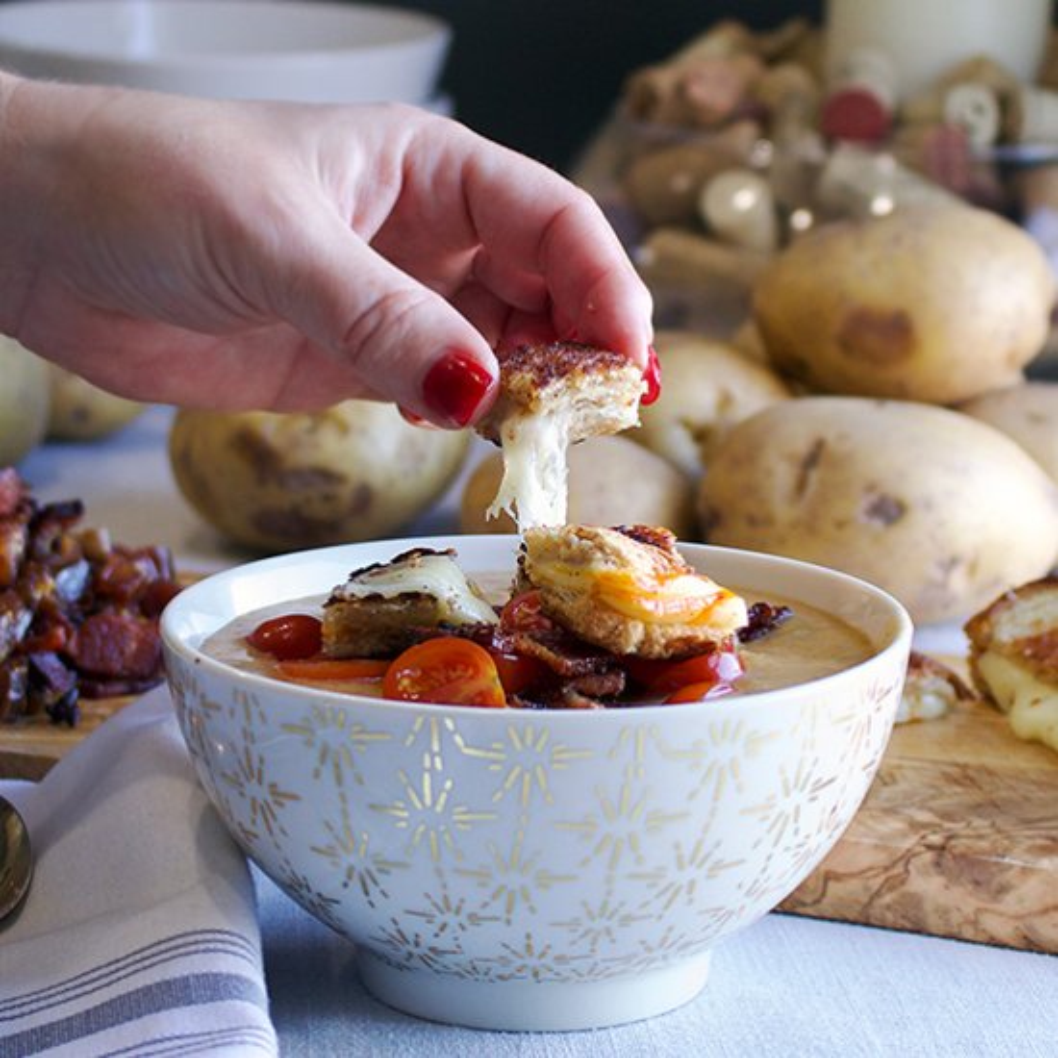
- The toasted bread slice at pixel <628, 591> — how long is it in millimeters? Number only.
= 44
- Tell me how far into the scene the white ceramic bowl at pixel <531, 803> sits, measured from the camera. I need it in millimeters. Number only.
= 528
- Let's figure out how wide the melted cheese on bread at pixel <554, 420> is. I need it in millimeters. Number only.
= 26
- I'd like the real length of the melted cheese on bread at pixel <554, 420>, please. I need it in millimeters. Number only.
= 41
- i need the depth for the bowl foot
I need it in millimeters. Number only.
= 565
- Please, the length of the bowl foot in millimeters? Number only.
= 65
